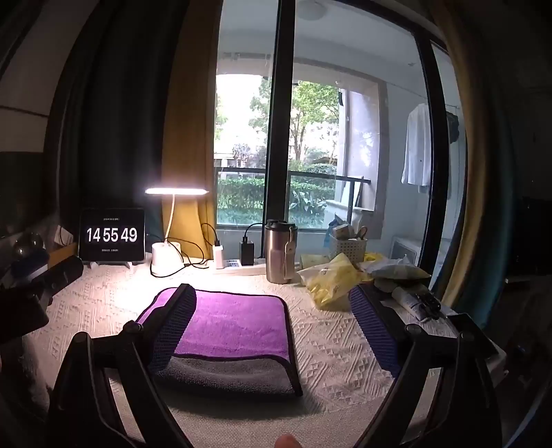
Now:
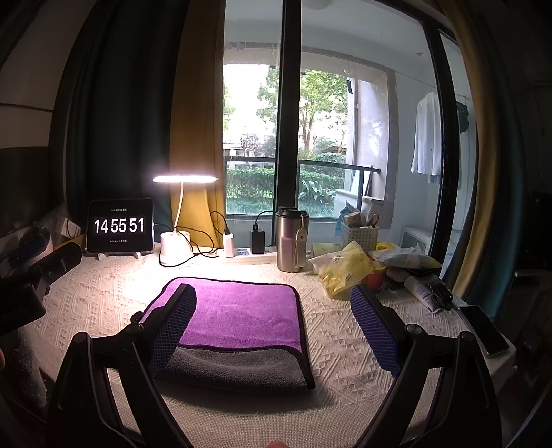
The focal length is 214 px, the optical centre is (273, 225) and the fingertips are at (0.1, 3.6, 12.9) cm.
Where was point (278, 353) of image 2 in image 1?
[266, 362]
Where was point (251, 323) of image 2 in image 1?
[240, 333]
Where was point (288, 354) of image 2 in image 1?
[276, 363]
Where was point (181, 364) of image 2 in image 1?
[173, 372]
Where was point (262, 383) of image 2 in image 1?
[251, 391]
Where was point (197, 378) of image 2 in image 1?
[188, 385]
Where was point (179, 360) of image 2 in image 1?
[170, 368]
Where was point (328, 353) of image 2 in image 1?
[316, 362]
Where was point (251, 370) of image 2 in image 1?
[240, 378]
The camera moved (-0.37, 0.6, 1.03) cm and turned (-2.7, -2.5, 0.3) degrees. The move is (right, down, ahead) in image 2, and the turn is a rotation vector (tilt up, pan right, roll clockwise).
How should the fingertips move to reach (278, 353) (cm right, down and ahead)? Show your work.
Match in image 1: (266, 362)
Lens distortion: too large to triangulate
Depth by eye: about 27.2 cm
Right of the camera: about 0.7 cm
Down from the camera: about 18.9 cm
Offset = (right, down, depth) - fingertips = (0.7, 18.9, 27.2) - (0.1, 3.6, 12.9) = (0.6, 15.3, 14.3) cm
If I closed now, would that point be between the fingertips? no
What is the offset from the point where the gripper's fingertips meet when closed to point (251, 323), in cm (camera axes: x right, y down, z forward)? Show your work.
Match in image 1: (240, 333)
Lens distortion: too large to triangulate
Depth by eye: about 35.1 cm
Right of the camera: about -3.9 cm
Down from the camera: about 17.5 cm
Offset = (right, down, depth) - fingertips = (-3.9, 17.5, 35.1) - (0.1, 3.6, 12.9) = (-4.0, 13.9, 22.2) cm
If I closed now, would that point be between the fingertips? no
